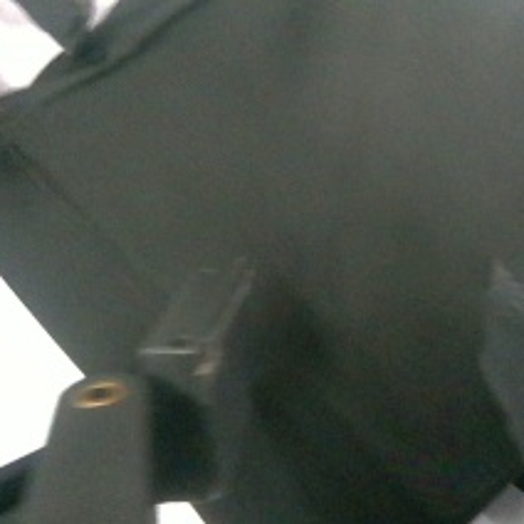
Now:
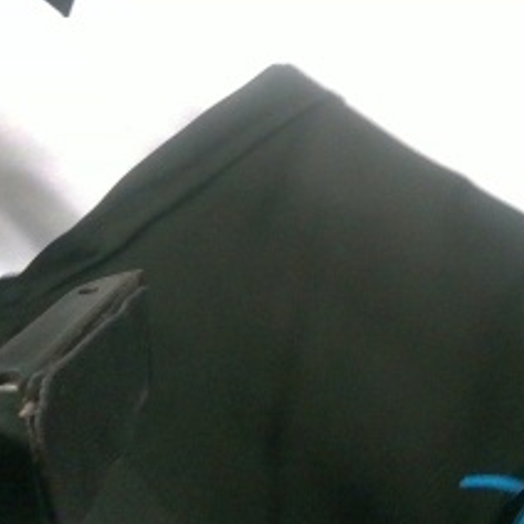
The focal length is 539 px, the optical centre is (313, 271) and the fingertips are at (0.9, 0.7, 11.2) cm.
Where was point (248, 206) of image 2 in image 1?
[284, 5]
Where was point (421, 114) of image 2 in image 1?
out of view
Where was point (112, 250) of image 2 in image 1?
[127, 52]
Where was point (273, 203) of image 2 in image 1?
[314, 3]
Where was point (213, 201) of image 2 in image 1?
[243, 0]
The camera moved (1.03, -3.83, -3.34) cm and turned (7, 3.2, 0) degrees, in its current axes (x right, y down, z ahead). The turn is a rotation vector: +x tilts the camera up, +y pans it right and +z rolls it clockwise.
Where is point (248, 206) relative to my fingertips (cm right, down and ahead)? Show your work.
Match in image 1: (284, 5)
Lens distortion: small
With the camera's turn undone = (284, 5) rotated by (-7, -3.2, 0) degrees = (256, 82)
Shift in y = 82 − 206 = -124 px
Pixels from centre = 82 − 271 = -189 px
Depth = (focal length × move down − pixels from centre × move ahead) ÷ shift = (539 × (-3.83) − (-189) × (-3.34)) ÷ (-124) = (-2064.37 − 631.26) ÷ (-124) = -2695.63 ÷ (-124) = 21.7 cm
Right of the camera = (x − centre x) × depth ÷ focal length = (248 − 313) × 21.7 ÷ 539 = -2.6 cm
Down from the camera = (y − centre y) × depth ÷ focal length = (206 − 271) × 21.7 ÷ 539 = -2.6 cm
Offset = (right, down, depth) − fingertips = (-2.6, -2.6, 21.7) − (0.9, 0.7, 11.2) = (-3.5, -3.3, 10.5) cm
Would closing now pinch that exact spot? no
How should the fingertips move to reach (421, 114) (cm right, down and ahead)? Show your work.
Match in image 1: out of view, so can't triangulate
Estimated depth ≈ 25.9 cm
Right of the camera = (x − centre x) × depth ÷ focal length = (421 − 313) × 25.9 ÷ 539 = 5.2 cm
Down from the camera = (y − centre y) × depth ÷ focal length = (114 − 271) × 25.9 ÷ 539 = -7.5 cm
Offset = (right, down, depth) − fingertips = (5.2, -7.5, 25.9) − (0.9, 0.7, 11.2) = (4.3, -8.2, 14.7) cm
Would closing now pinch that exact spot? no
